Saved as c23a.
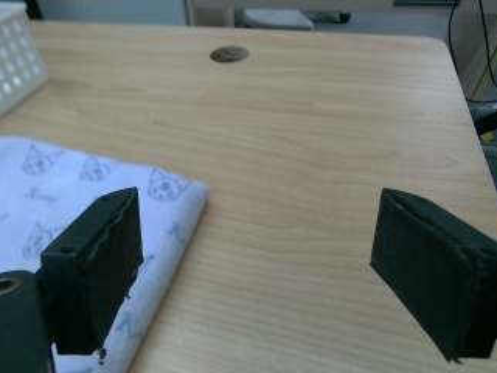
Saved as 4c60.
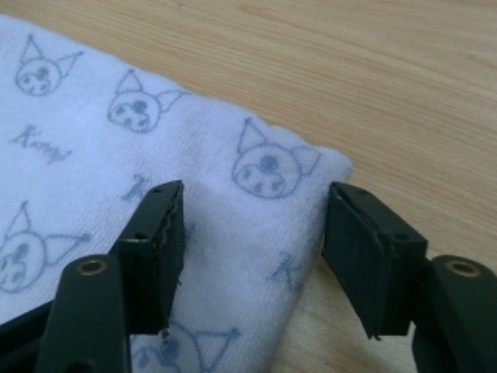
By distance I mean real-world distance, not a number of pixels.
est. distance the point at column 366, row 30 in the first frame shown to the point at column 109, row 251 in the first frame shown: 2104 mm
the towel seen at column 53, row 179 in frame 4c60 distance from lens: 107 mm
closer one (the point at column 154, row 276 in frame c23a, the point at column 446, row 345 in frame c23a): the point at column 446, row 345 in frame c23a
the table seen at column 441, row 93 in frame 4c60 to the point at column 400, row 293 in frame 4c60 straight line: 111 mm
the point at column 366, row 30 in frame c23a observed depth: 1869 mm
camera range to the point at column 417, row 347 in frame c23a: 168 mm
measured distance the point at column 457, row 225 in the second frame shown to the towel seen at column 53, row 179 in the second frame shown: 137 mm
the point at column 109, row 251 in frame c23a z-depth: 73 mm
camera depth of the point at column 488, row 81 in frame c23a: 1331 mm
